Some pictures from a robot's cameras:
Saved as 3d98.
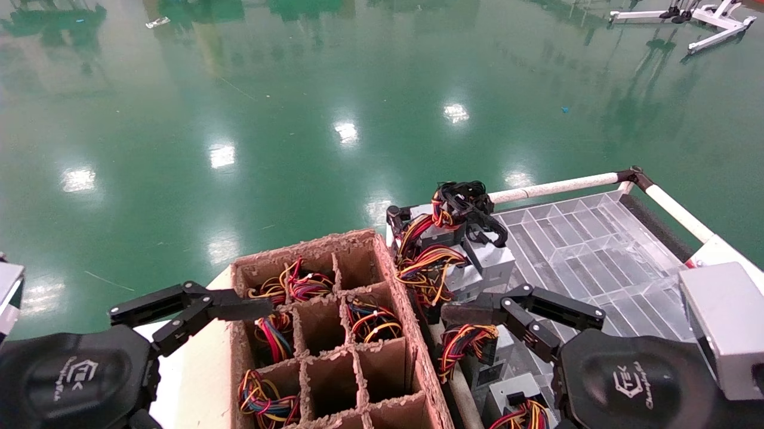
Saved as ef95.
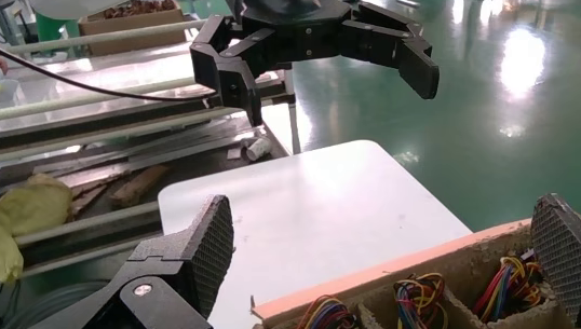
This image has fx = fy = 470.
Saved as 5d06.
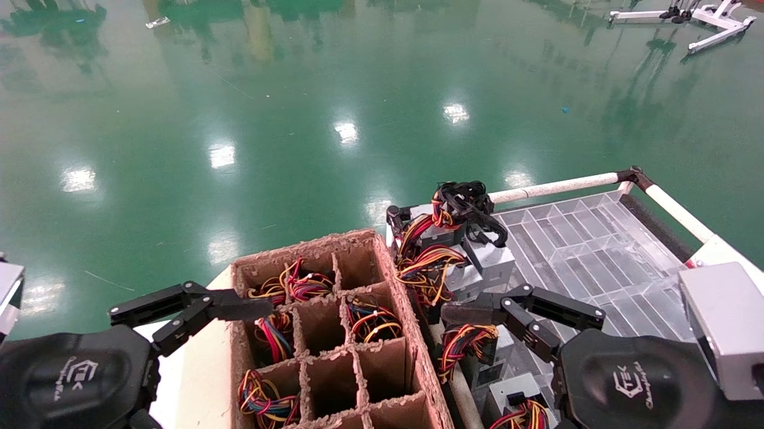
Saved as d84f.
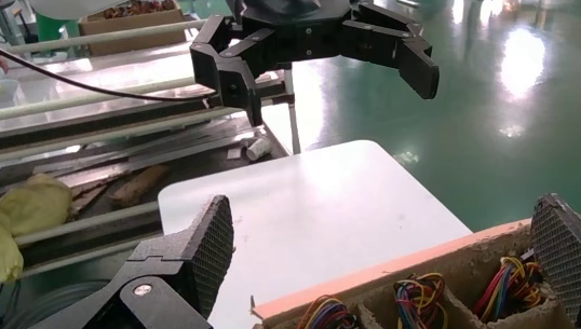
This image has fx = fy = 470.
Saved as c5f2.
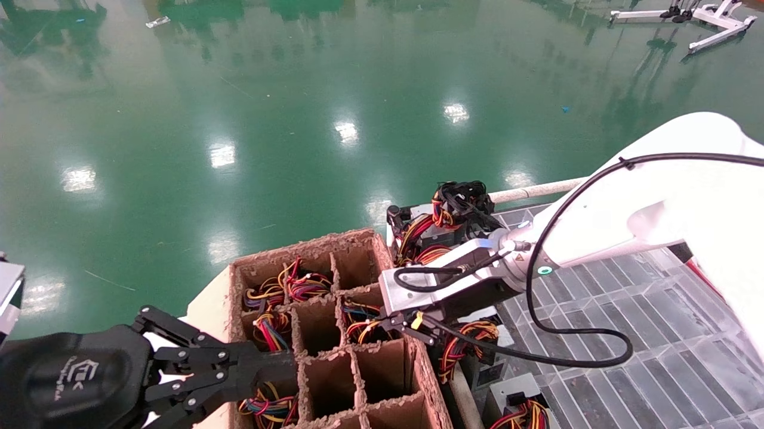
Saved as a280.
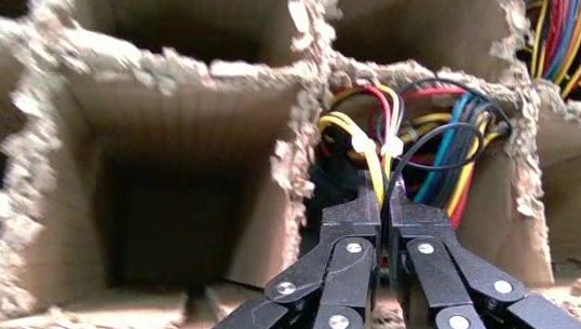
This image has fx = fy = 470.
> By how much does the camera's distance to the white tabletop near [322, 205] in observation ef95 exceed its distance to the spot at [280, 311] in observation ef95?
58.1 cm
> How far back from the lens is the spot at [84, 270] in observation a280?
21.4 cm
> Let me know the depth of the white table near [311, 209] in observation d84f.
101.8 cm
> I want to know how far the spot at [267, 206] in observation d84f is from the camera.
104.6 cm
